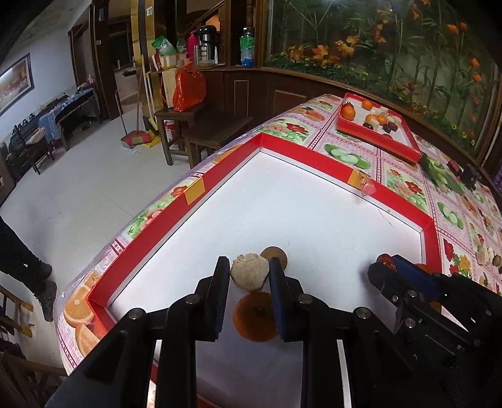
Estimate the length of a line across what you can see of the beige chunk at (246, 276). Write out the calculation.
Real size: about 2.4 cm
Edges: (241, 289), (256, 254)
Apparent size = sqrt((256 - 241)^2 + (289 - 254)^2) = 38 px
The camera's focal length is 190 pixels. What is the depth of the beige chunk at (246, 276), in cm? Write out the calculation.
Distance = focal length * real size / apparent size = 190 * 2.4 / 38 = 12.0 cm
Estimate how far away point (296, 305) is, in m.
0.075
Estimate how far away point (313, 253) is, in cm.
15.9
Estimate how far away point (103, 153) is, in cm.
169.1
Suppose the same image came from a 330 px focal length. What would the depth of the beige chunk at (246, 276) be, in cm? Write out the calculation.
Distance = focal length * real size / apparent size = 330 * 2.4 / 38 = 20.8 cm
